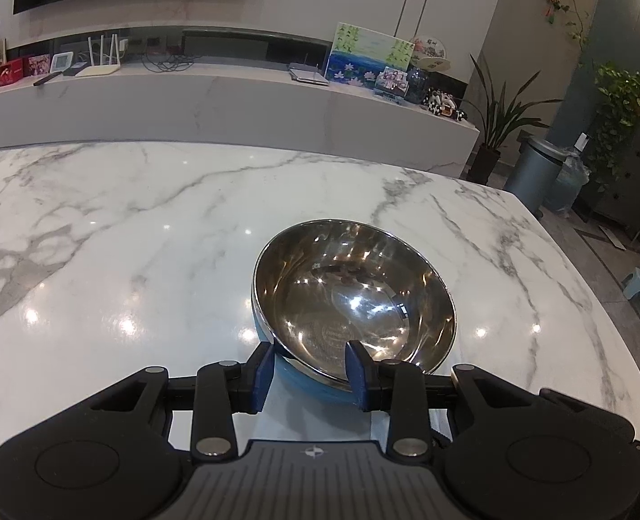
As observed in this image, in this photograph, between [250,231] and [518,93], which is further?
[518,93]

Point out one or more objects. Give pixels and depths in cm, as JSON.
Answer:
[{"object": "grey bin", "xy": [535, 172], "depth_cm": 146.2}, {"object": "white marble table", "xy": [125, 221], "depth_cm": 29.6}, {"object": "potted plant", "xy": [494, 122], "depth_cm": 152.1}, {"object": "long marble shelf", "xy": [215, 101], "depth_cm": 119.5}, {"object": "steel bowl", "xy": [353, 294], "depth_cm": 21.8}]

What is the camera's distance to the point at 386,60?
1.380 metres

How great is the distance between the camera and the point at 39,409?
14.6 centimetres

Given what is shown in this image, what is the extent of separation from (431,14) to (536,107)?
2.873ft

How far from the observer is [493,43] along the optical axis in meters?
1.345

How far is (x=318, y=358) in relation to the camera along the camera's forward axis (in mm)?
175

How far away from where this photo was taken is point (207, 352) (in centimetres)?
22.0

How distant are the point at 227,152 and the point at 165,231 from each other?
18.8 cm

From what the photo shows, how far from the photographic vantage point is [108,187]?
1.088ft

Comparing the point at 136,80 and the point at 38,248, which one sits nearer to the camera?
the point at 38,248

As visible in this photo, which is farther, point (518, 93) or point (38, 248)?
point (518, 93)

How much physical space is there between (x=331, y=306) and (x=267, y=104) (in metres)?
1.251

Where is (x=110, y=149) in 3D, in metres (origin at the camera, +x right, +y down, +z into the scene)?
(-0.299, -0.160, 0.394)

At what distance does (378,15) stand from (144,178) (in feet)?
4.730

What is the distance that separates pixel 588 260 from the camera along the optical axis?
147.0cm

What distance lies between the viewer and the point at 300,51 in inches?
53.43

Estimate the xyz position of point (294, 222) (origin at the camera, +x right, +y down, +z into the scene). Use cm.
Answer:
(-2.7, -4.0, 35.5)
